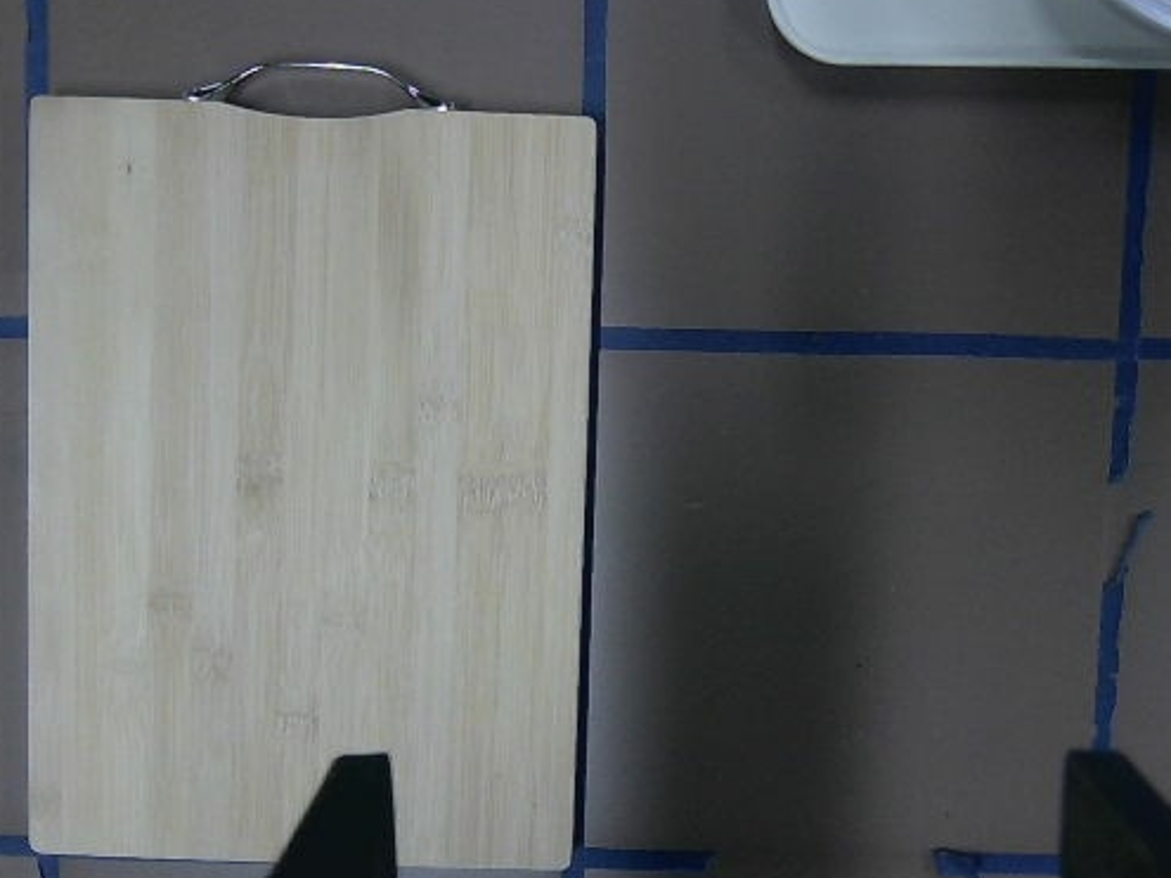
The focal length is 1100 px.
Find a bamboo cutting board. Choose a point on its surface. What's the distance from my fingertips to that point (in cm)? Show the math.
Where the fingertips would meet: at (718, 781), depth: about 16.0 cm
Bamboo cutting board: at (311, 479), depth: about 47.0 cm
Forward = object depth - fingertip depth = 47.0 - 16.0 = 31.0 cm
Right of the fingertips: about -15.0 cm
Down from the fingertips: about -1.8 cm
Total distance = sqrt(forward^2 + right^2 + down^2) = sqrt(31.0^2 + (-15.0)^2 + (-1.8)^2) = 34.5 cm
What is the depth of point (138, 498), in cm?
47.0
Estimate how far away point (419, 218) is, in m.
0.464
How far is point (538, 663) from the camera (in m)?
0.479
